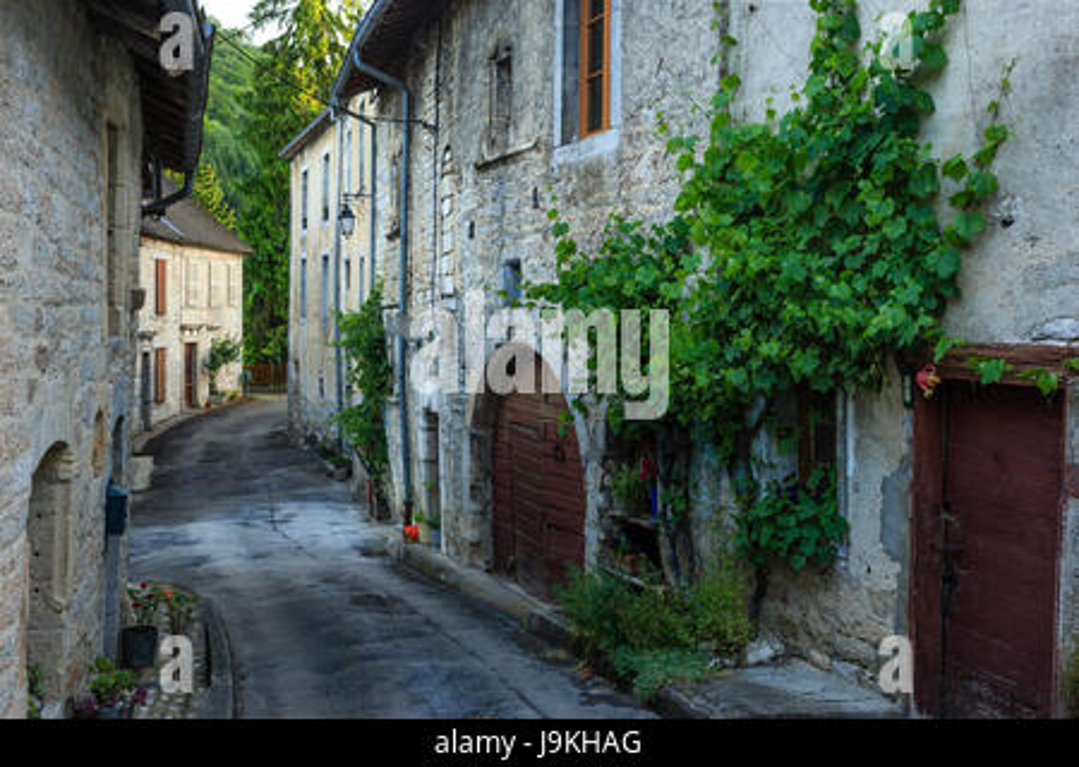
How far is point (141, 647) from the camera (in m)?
7.059
